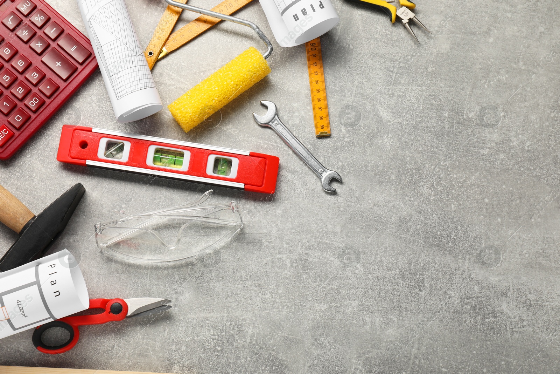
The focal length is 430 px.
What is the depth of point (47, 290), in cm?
39.5
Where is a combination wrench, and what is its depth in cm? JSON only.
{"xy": [296, 145], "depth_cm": 47.2}
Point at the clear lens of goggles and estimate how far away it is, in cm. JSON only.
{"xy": [169, 231], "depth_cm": 47.1}
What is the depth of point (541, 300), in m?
0.48
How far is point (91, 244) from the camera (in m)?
0.47
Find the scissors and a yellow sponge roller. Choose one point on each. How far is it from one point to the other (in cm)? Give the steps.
Scissors: at (99, 318), depth ≈ 43.2 cm
Yellow sponge roller: at (219, 89), depth ≈ 45.0 cm
Gap across the image ≈ 26.0 cm
Depth gap = 45.0 − 43.2 = 1.8 cm
Straight-line distance = √(gap across the image² + depth gap²) = √(26.0² + 1.8²) = 26.1 cm
